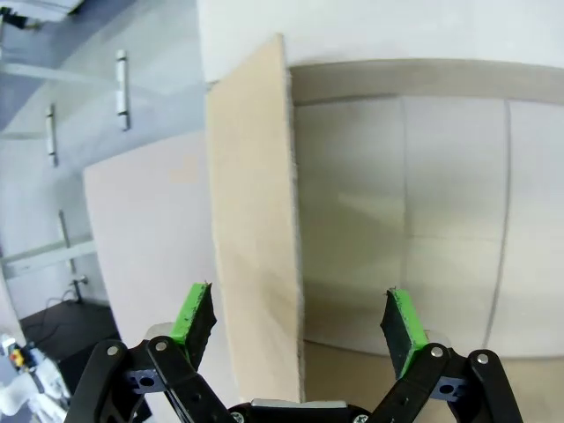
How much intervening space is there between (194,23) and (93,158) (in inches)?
39.65

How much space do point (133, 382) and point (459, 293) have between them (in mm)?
268

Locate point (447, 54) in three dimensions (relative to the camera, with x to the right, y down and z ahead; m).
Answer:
(0.142, -0.140, 0.225)

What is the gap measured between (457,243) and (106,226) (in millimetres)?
478

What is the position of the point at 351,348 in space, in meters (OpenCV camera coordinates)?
(0.073, 0.140, 0.312)

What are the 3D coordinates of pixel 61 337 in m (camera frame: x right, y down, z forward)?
(-1.121, 0.618, 1.263)

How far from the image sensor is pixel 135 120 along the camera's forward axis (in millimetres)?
1511

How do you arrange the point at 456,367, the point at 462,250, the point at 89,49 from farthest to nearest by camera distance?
the point at 89,49
the point at 462,250
the point at 456,367

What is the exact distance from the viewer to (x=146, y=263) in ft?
1.39

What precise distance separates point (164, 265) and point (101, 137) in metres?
1.62

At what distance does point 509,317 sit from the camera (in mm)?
235

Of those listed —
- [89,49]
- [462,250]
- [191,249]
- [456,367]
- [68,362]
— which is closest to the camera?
[456,367]

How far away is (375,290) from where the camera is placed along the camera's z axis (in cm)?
28.9

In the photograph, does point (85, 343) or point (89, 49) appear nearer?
point (85, 343)

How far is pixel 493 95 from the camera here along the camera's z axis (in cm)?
21.5

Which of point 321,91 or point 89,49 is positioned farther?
point 89,49

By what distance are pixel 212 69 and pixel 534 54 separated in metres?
0.33

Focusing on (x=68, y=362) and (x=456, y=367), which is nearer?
(x=456, y=367)

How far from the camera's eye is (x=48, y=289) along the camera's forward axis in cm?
225.9

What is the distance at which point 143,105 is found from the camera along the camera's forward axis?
1476mm

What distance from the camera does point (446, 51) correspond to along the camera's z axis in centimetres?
22.5

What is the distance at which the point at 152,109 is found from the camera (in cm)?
145.4

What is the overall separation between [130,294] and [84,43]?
2.08 meters
